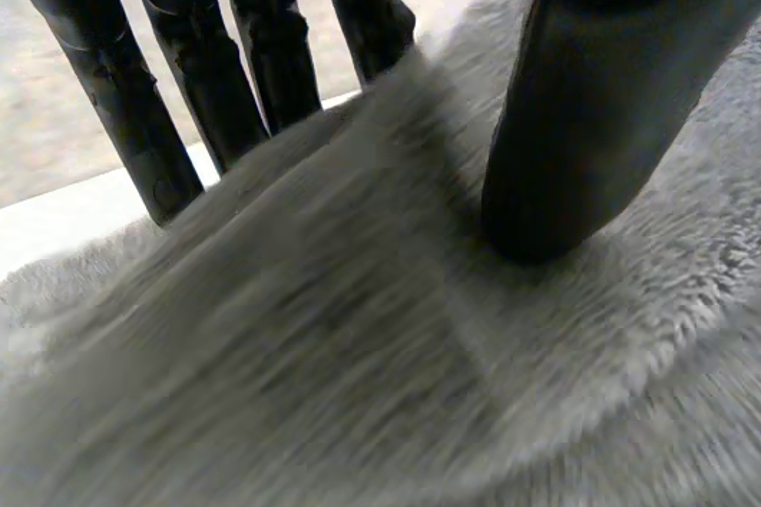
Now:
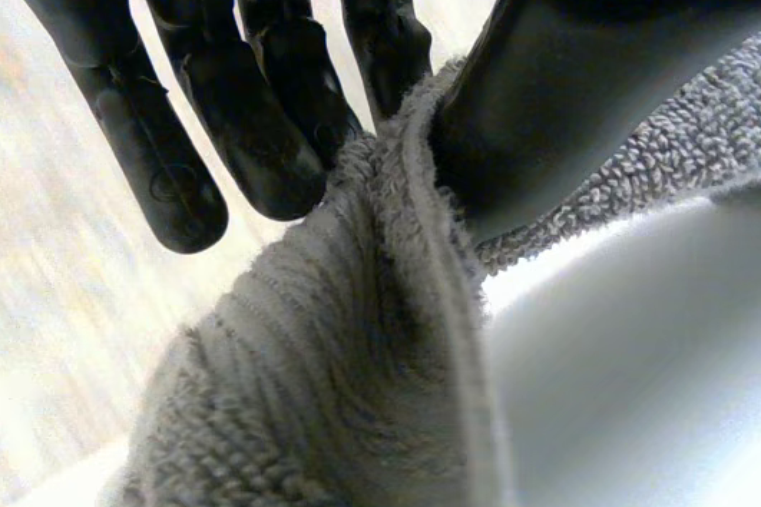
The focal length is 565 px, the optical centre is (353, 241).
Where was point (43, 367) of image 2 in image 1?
out of view
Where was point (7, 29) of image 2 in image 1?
out of view
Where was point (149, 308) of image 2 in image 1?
out of view
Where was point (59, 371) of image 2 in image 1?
out of view
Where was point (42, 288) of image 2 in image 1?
out of view
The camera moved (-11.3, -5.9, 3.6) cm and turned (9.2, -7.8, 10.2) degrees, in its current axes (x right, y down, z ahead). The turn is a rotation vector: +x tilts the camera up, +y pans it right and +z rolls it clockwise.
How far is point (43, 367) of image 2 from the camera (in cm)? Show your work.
Same point in image 1: out of view, so can't triangulate
Depth by eye ≈ 57.8 cm
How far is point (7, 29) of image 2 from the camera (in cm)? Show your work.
Same point in image 1: out of view, so can't triangulate
Depth by eye ≈ 53.7 cm
